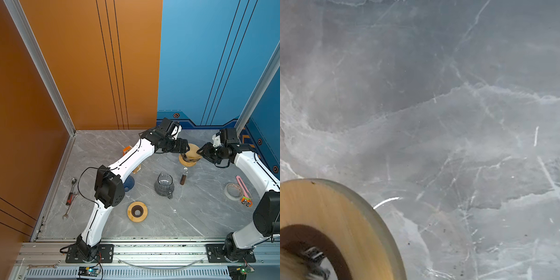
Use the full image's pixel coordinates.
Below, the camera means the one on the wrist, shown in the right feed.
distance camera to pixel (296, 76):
31.5 centimeters
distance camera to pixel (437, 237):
25.9 centimeters
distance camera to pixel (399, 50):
27.9 centimeters
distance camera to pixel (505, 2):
25.4 centimeters
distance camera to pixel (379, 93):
28.3 centimeters
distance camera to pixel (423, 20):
27.4 centimeters
